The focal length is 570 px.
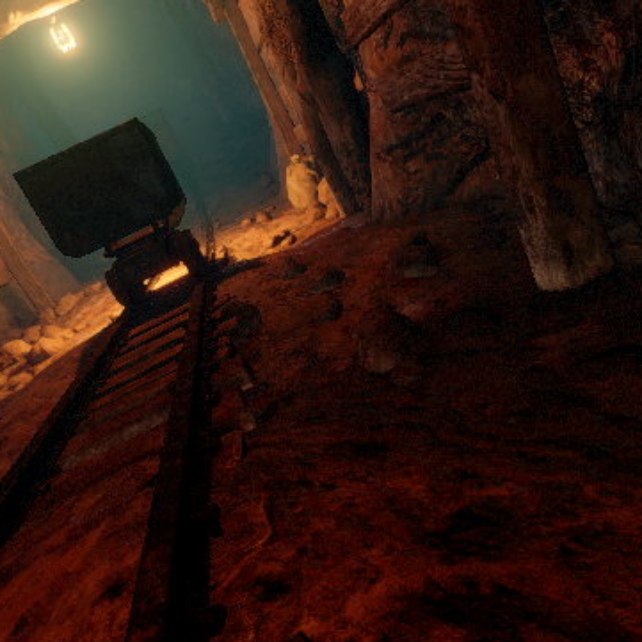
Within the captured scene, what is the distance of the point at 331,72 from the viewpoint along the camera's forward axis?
433 cm

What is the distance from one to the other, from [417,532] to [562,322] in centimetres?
111

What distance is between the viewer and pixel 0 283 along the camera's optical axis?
753 centimetres

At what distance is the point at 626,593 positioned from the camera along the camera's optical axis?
0.92 meters

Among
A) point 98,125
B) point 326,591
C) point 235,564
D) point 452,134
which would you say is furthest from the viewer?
point 98,125

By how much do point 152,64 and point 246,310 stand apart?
56.2 ft

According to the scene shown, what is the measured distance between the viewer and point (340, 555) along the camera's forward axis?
3.91 ft

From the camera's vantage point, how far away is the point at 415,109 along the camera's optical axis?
12.8 ft

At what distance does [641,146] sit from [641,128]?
0.21 ft

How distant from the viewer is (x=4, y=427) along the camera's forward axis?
344 cm

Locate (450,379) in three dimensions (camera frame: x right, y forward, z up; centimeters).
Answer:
(46, 203, -21)

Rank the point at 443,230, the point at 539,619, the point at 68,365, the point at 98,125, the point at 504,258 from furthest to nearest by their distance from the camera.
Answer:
the point at 98,125
the point at 68,365
the point at 443,230
the point at 504,258
the point at 539,619

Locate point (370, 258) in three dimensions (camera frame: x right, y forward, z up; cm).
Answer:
(33, 371, 41)

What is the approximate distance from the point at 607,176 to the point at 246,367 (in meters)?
1.99

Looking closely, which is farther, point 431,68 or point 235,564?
point 431,68

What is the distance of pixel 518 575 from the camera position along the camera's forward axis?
40.2 inches

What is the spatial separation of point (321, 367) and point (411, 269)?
2.86 ft

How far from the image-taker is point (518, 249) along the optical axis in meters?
2.96

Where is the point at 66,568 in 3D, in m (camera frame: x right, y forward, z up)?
(-0.67, 1.51, -0.65)

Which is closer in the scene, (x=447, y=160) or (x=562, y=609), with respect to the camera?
(x=562, y=609)

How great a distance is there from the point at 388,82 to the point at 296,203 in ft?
12.9

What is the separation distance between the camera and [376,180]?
14.3ft
